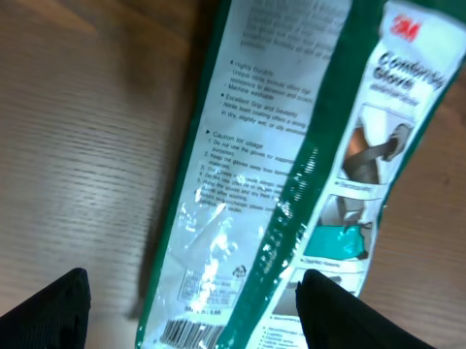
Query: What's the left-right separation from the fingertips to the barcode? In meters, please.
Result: left by 0.004
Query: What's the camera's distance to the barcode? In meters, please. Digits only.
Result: 0.195
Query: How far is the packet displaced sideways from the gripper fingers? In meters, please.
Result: right by 0.065
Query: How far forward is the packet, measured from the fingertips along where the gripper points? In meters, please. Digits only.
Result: 0.080
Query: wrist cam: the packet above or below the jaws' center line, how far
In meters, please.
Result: up by 0.051
